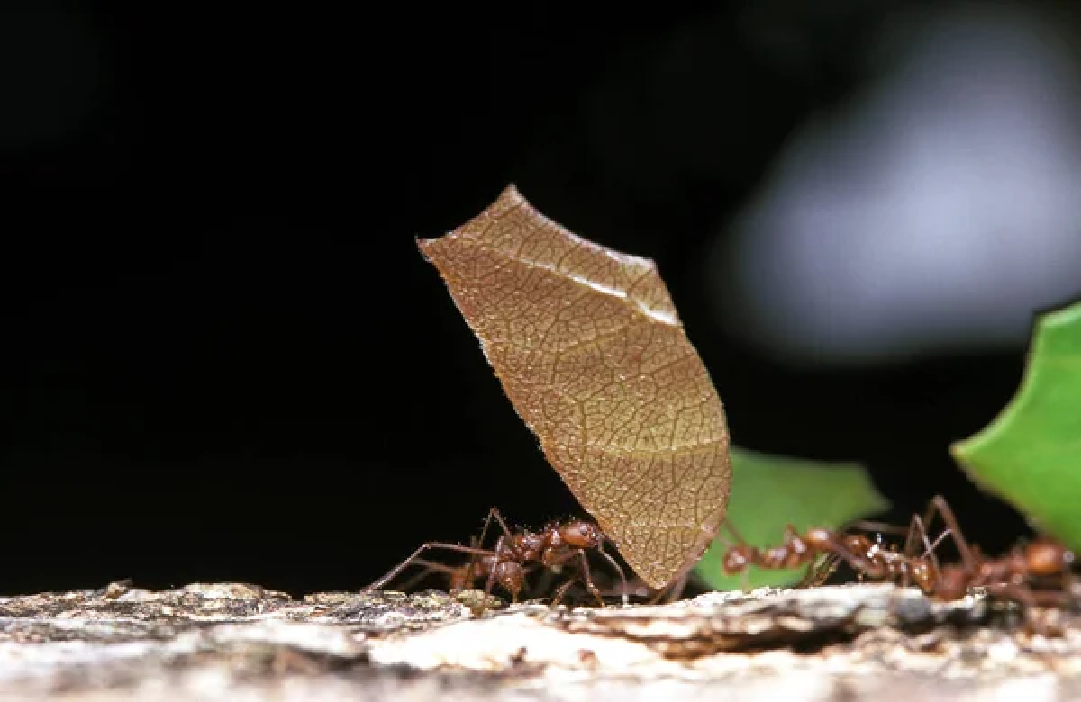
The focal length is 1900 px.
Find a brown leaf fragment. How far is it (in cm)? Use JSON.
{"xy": [599, 377], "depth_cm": 7.7}
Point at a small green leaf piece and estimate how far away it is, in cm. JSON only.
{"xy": [784, 506], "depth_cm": 8.7}
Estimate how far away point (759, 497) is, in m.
0.088
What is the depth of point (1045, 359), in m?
0.066
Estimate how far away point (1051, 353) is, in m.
0.066
